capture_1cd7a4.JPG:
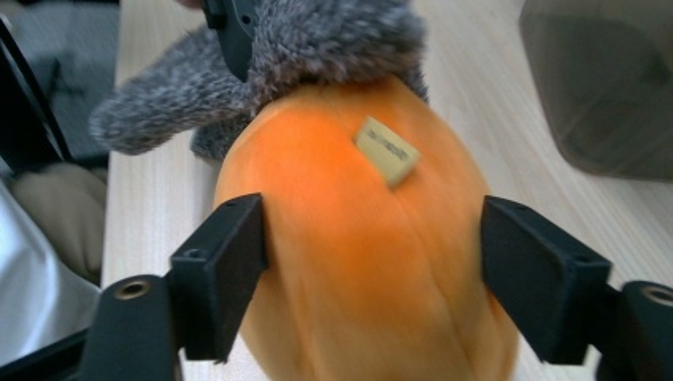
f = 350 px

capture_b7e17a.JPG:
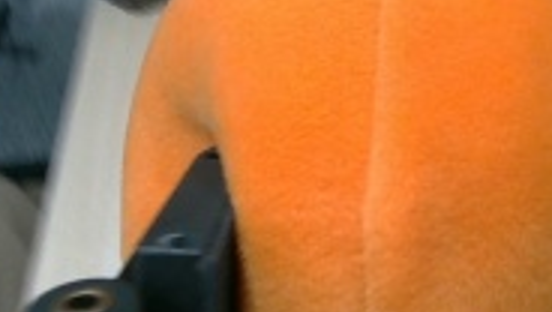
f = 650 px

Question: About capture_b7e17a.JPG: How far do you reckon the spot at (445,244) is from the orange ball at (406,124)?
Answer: 1.4 cm

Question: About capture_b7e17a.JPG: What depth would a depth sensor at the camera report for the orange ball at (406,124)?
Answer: 7.1 cm

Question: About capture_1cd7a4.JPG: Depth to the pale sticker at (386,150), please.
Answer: 8.7 cm

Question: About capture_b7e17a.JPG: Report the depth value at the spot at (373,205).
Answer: 7.1 cm

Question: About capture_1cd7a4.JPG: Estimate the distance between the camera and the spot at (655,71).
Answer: 17.4 cm

